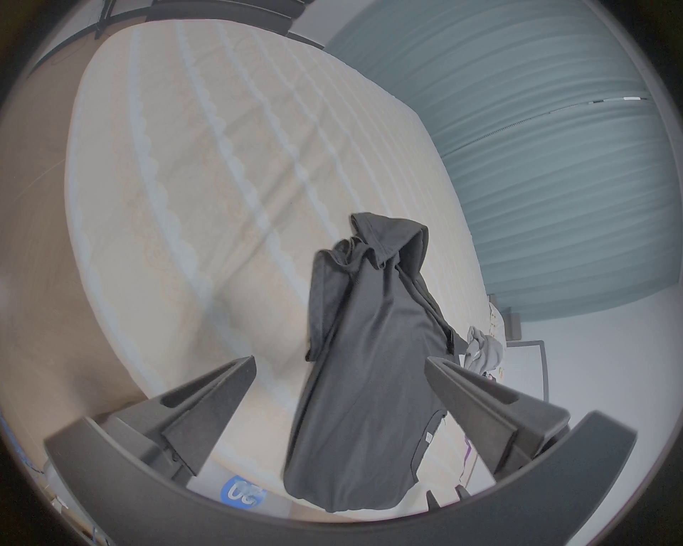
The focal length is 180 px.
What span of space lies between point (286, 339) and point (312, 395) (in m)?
0.058

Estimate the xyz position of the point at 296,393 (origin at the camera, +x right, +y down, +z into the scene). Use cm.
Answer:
(-4.2, 11.2, 15.1)

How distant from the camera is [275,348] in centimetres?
14.9

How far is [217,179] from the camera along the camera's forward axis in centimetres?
13.6

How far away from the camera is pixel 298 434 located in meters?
0.136

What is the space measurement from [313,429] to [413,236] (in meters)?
0.252

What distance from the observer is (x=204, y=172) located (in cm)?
12.8

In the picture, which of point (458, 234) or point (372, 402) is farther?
point (458, 234)

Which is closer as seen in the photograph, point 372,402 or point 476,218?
point 372,402

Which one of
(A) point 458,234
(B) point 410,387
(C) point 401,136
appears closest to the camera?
(B) point 410,387

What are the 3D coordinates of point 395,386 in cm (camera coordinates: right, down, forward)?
(8.1, 17.0, 24.2)

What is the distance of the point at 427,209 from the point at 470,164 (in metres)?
1.145

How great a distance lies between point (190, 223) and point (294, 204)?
0.104 metres

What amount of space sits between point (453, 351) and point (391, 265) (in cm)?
32.9

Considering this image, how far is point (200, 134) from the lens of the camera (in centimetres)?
12.3

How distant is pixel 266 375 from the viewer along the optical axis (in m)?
0.138

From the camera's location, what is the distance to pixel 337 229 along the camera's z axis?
0.736ft

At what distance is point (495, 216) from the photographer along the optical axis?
1.147 m

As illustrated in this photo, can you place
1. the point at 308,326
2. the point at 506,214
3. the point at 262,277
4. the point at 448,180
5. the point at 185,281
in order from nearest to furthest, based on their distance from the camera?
1. the point at 185,281
2. the point at 262,277
3. the point at 308,326
4. the point at 448,180
5. the point at 506,214

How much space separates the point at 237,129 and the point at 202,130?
0.127 ft

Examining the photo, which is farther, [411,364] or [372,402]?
[411,364]

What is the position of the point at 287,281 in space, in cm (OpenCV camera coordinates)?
(-5.0, 0.8, 16.9)

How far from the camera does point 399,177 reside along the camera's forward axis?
38.8 centimetres
